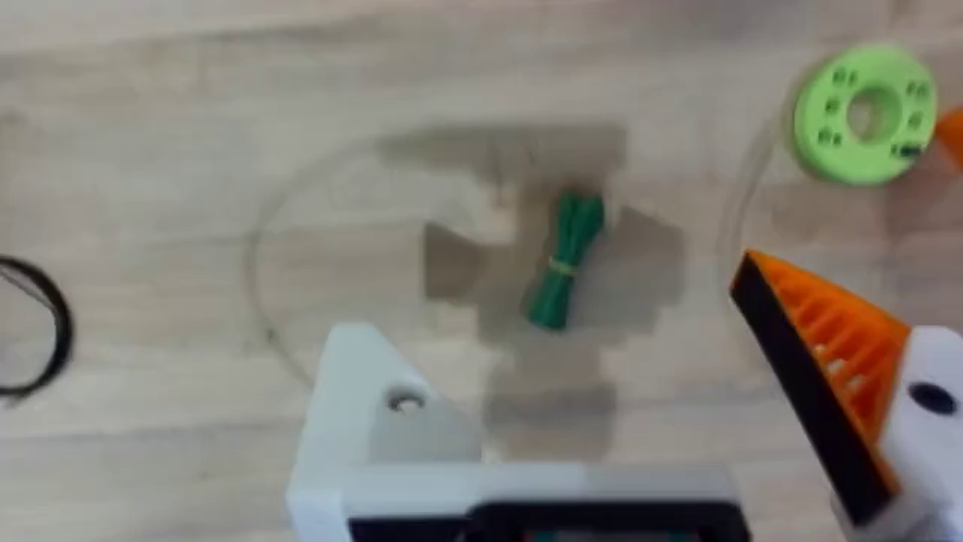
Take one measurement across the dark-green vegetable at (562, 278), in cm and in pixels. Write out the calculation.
Real span ~ 10.8 cm
Endpoints: (548, 329), (587, 190)
Apparent span = sqrt((587 - 548)**2 + (329 - 190)**2) = 144 px
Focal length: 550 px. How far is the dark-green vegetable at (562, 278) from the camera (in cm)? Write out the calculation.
Distance from the camera = focal length * real span / apparent span = 550 * 10.8 / 144 = 41.2 cm
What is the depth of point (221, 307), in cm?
41.5
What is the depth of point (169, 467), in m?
0.42
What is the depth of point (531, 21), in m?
0.40
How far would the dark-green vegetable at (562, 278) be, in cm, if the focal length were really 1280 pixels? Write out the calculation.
Distance from the camera = focal length * real span / apparent span = 1280 * 10.8 / 144 = 96.0 cm
